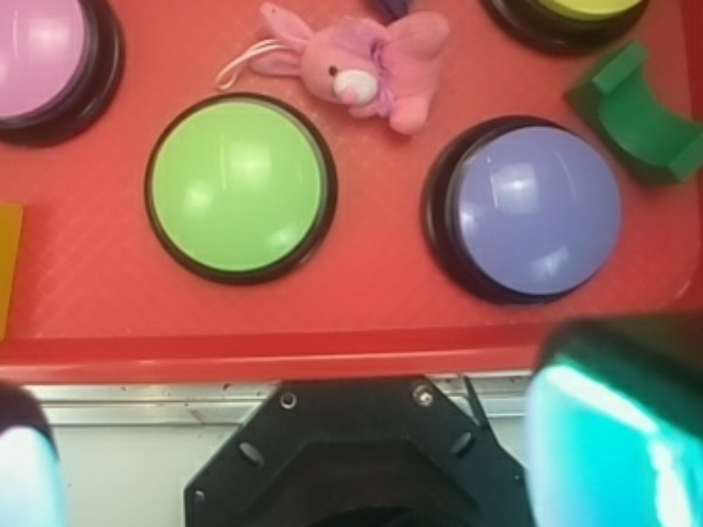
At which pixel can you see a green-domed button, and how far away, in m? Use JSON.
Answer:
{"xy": [240, 182], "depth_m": 0.264}

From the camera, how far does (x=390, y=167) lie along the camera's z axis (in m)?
0.30

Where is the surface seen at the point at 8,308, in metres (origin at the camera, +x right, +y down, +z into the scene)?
(-0.163, 0.023, 0.286)

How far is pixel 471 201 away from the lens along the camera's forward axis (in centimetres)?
27.7

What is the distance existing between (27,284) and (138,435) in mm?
92

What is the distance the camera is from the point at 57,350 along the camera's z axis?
0.28m

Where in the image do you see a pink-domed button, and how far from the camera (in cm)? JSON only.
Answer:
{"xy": [16, 44], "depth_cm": 25.7}

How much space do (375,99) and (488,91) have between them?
0.202 ft

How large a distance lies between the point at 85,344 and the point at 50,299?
0.092 ft

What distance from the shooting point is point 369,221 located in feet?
0.99

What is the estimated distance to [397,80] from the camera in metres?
0.27

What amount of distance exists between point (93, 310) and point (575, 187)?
22.8 centimetres

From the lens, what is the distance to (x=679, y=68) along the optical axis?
1.006 ft

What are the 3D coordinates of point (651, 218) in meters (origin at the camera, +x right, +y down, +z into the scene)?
(0.147, -0.022, 0.311)

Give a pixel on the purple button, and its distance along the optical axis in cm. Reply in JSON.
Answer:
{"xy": [535, 210], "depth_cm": 27.6}

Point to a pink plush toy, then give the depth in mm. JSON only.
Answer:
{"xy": [369, 61], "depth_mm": 272}

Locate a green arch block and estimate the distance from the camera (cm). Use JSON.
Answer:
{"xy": [641, 116], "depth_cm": 29.2}

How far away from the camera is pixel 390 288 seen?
30.3 centimetres

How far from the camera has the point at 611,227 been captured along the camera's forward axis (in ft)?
0.93
